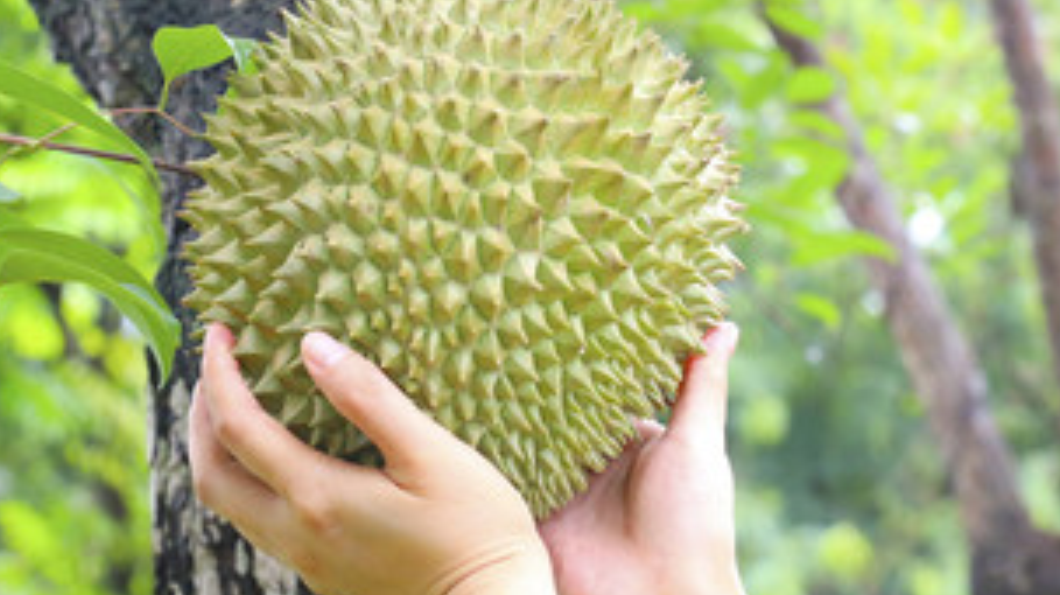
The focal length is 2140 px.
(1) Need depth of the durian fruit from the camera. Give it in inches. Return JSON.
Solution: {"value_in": 32.7}
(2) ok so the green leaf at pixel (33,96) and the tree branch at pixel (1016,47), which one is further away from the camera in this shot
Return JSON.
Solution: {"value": "tree branch"}
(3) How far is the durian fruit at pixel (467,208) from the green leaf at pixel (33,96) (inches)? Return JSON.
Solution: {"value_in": 6.8}
